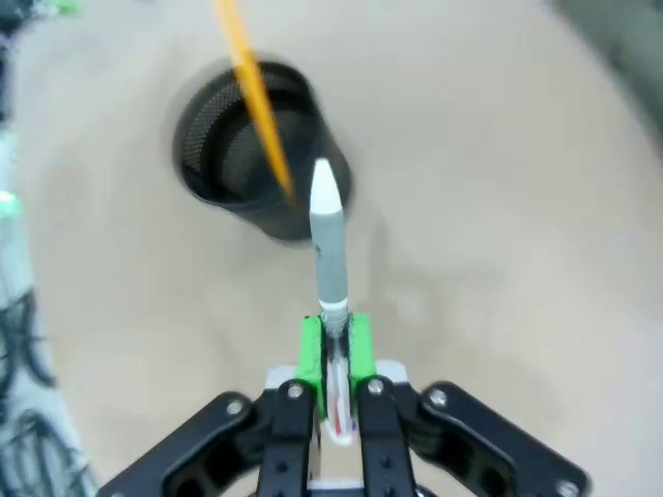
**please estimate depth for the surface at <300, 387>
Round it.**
10 centimeters.

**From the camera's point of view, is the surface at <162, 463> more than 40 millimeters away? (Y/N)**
Y

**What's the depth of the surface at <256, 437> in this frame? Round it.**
I'd estimate 9 centimeters.

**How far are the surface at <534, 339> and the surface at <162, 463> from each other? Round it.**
About 23 centimeters, straight-line.

